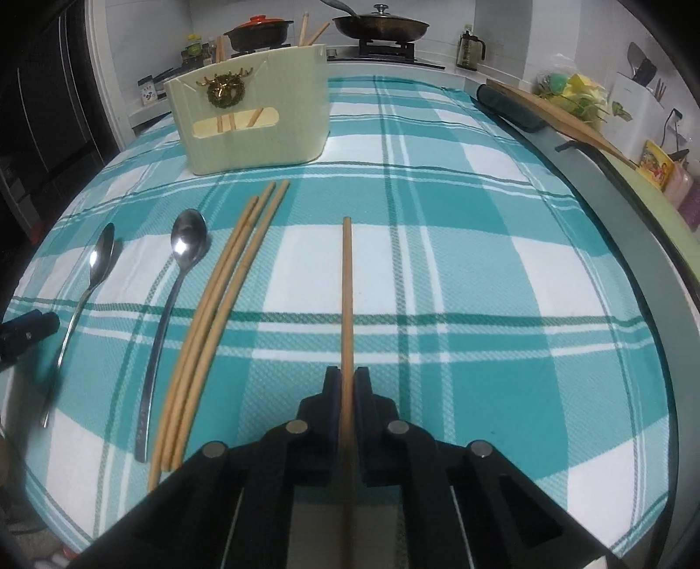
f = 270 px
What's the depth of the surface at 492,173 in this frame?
9.4 inches.

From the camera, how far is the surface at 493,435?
Somewhere near 4.2 inches.

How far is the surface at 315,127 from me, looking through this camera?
The depth is 8.9 inches.

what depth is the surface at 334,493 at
Close to 3.8 inches.

